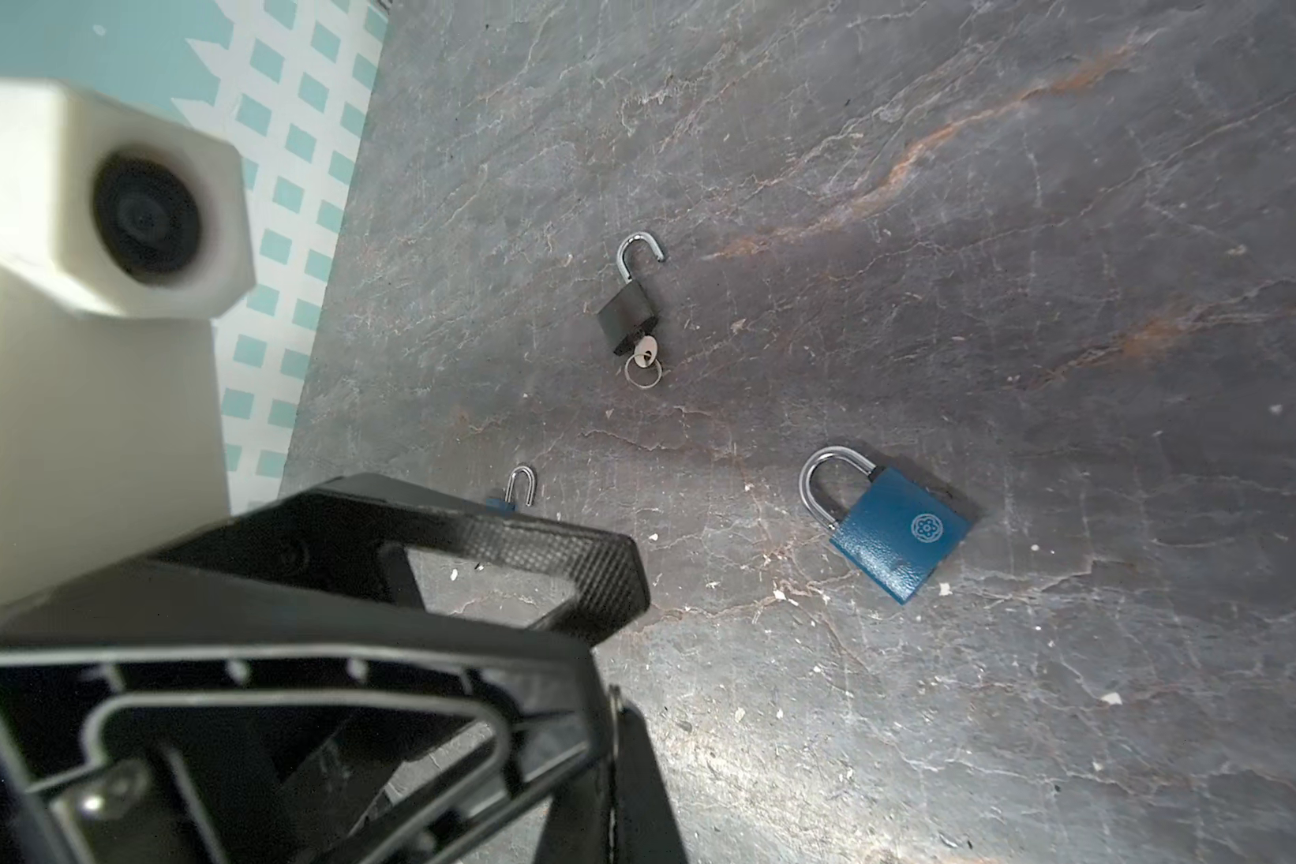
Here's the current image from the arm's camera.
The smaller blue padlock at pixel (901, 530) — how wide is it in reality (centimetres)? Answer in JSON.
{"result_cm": 3.6}
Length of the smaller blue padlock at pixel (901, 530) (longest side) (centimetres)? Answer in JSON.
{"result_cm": 6.5}
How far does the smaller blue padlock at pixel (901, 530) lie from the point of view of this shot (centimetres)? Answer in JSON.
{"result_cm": 20.2}
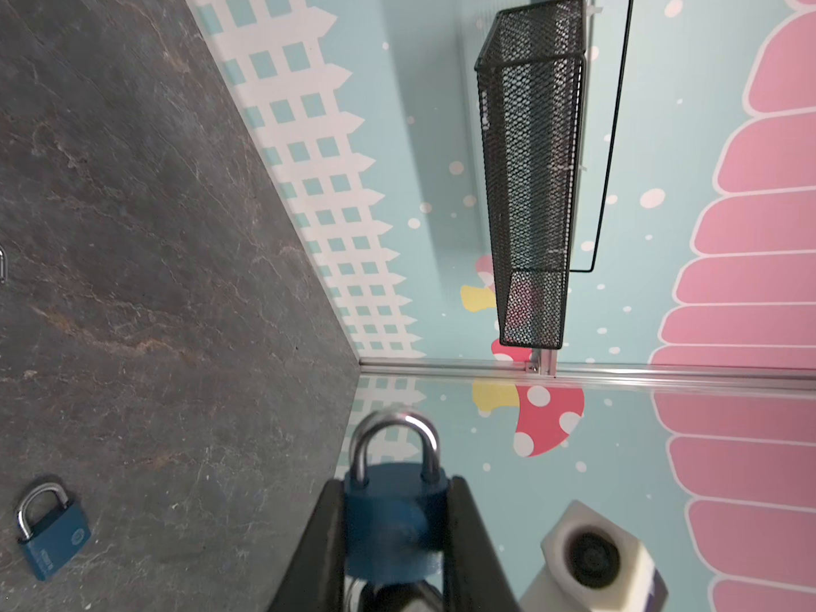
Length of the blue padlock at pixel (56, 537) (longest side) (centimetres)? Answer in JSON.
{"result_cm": 5.8}
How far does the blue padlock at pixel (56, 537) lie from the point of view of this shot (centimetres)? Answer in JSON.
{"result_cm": 29.0}
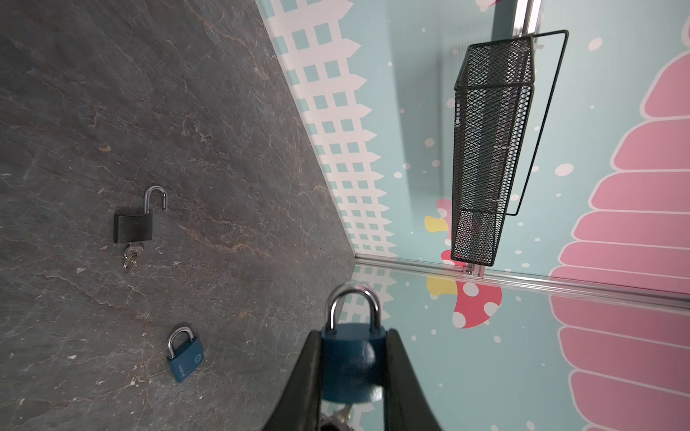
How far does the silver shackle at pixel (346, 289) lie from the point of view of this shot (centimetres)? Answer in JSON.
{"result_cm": 9.1}
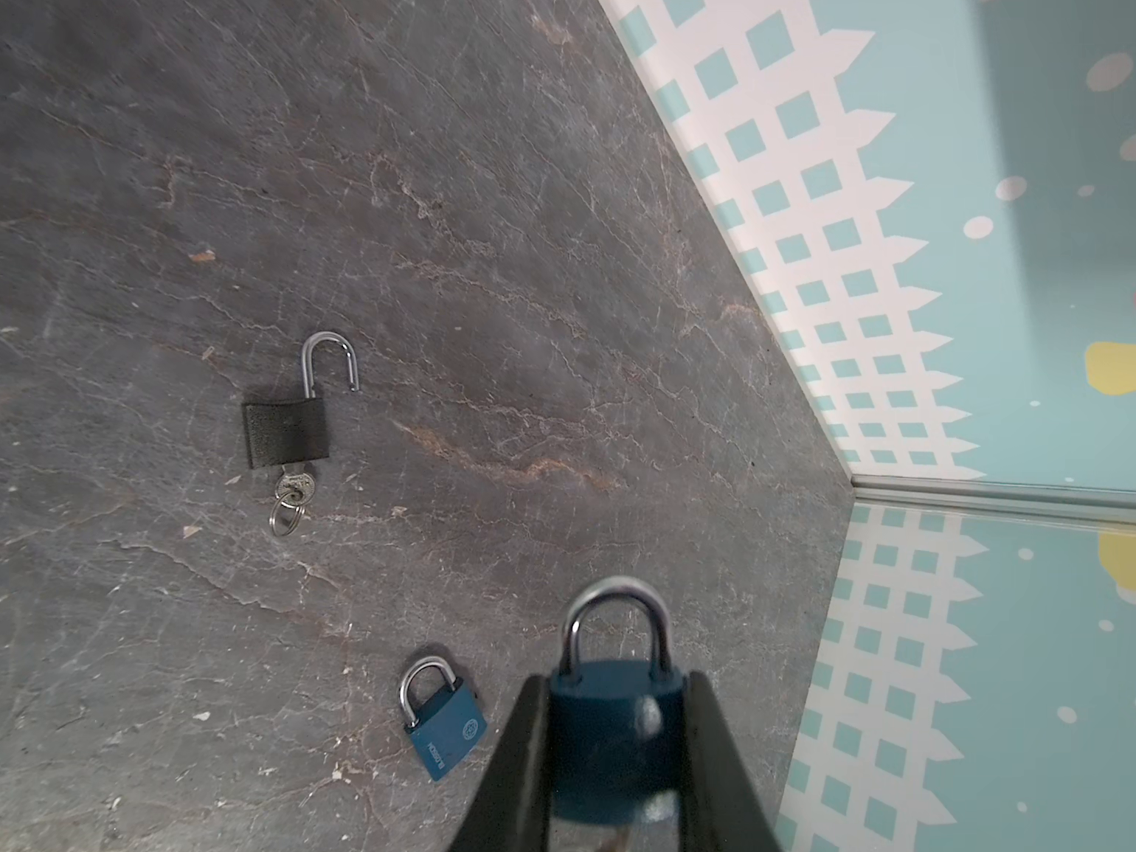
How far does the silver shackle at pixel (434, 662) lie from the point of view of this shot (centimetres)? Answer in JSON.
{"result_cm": 28.0}
